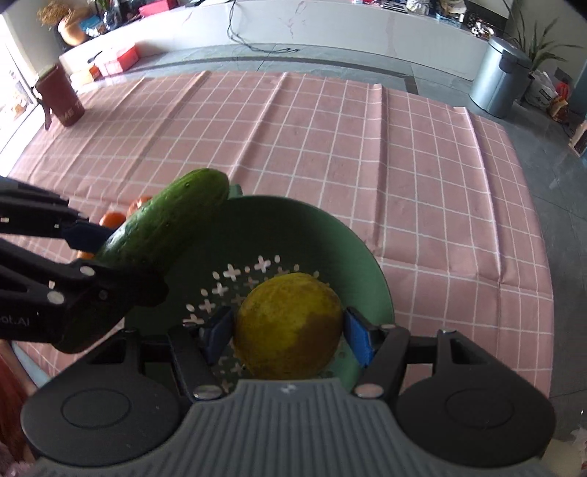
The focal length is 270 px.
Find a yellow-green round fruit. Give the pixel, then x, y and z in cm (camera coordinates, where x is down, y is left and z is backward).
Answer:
(289, 327), at (3.6, 0.0, -12.1)

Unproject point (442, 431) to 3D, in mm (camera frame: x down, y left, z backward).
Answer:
(38, -31, -41)

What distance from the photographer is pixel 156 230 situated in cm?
12.5

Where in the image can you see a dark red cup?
(60, 95)

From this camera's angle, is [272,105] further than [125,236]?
Yes

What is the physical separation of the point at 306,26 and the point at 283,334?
1633mm

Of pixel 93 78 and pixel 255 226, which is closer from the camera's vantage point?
pixel 255 226

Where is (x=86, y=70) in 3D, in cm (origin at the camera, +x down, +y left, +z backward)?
(-132.5, 152.2, -129.0)

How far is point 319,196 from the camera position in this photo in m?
0.307

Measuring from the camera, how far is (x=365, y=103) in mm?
385

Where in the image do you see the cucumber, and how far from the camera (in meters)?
(164, 228), 0.126 meters

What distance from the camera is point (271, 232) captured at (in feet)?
0.759

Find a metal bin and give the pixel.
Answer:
[502, 77]

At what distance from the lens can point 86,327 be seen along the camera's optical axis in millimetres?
88

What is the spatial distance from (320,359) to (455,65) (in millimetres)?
1734

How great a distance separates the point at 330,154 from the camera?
1.100 ft

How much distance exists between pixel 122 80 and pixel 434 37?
74.16 inches

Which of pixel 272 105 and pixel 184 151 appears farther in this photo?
pixel 272 105

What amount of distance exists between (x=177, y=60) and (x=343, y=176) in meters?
1.636

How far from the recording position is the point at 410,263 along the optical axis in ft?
0.871

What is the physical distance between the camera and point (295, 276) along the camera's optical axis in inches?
5.50
